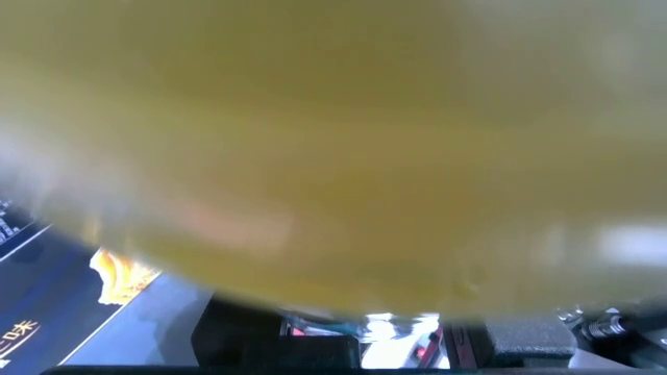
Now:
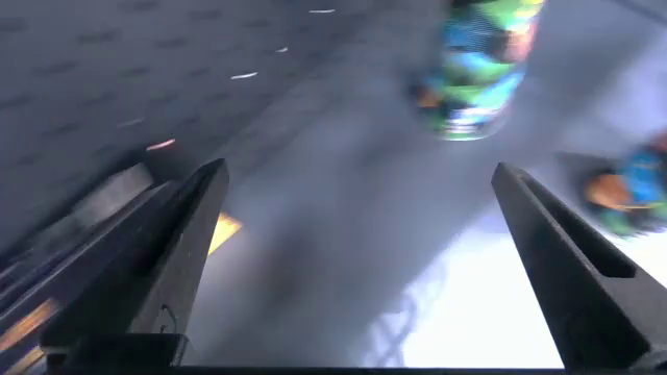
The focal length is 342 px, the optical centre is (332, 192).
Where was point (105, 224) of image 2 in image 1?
out of view
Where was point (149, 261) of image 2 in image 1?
on the gripper
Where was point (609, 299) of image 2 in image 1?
on the gripper
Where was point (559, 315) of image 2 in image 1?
on the gripper
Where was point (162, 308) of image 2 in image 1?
on the gripper
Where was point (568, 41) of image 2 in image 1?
out of view
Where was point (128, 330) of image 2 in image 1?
on the gripper
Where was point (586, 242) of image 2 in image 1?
on the gripper
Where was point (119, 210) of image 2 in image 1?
out of view
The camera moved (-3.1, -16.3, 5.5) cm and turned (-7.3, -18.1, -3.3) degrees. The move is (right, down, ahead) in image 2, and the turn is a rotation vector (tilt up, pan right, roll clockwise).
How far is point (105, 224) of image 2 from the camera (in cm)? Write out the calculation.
In image 1: out of view, so can't triangulate
Estimated depth ≈ 18.9 cm
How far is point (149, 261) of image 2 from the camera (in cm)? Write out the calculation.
In image 1: it moves with the camera, so can't triangulate
Estimated depth ≈ 8.3 cm
